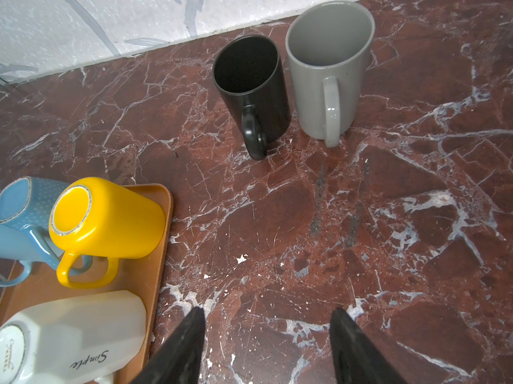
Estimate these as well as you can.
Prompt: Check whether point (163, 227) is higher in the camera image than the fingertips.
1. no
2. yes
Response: 2.

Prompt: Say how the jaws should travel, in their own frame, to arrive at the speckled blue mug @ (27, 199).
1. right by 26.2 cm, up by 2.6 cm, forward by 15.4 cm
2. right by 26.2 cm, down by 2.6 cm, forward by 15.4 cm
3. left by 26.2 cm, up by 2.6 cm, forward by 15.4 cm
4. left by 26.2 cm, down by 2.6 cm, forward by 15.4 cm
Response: 4.

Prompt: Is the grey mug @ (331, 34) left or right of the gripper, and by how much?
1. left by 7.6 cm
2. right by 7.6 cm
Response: 2.

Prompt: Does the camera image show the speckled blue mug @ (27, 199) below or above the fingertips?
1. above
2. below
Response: 1.

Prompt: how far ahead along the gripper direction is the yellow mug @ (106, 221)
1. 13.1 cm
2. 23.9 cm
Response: 1.

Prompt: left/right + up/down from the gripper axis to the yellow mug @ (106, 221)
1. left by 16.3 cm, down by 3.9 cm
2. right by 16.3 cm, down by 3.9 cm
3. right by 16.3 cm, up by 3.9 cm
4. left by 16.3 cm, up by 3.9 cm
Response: 1.

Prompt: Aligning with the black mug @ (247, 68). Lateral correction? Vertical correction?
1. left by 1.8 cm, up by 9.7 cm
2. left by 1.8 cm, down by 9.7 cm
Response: 1.

